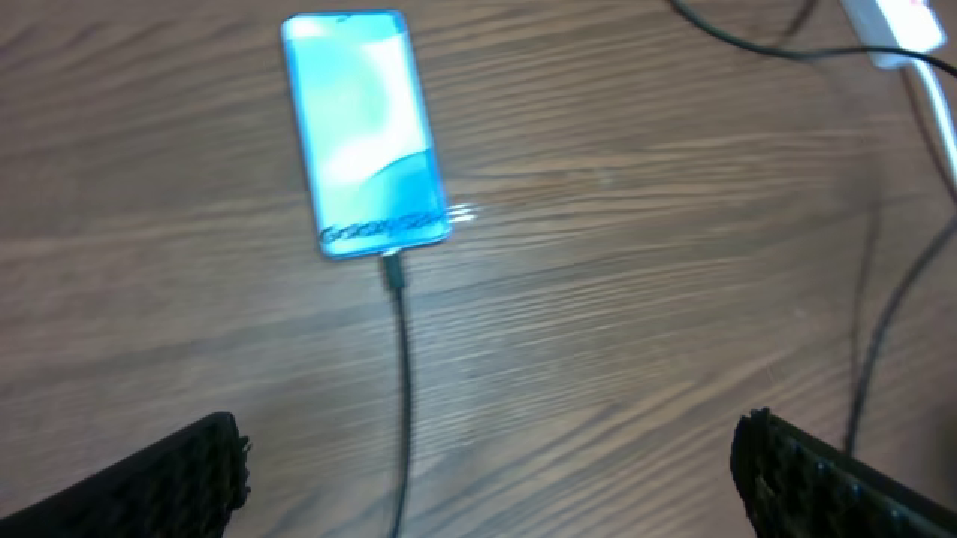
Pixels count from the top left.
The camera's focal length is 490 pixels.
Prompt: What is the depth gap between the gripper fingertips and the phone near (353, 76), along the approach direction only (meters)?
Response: 0.249 meters

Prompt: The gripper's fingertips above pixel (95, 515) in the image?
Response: yes

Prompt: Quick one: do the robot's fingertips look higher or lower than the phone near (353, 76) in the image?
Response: lower

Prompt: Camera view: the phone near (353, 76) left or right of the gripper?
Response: left

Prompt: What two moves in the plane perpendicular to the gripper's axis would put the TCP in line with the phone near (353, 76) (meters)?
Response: left 0.077 meters and up 0.048 meters

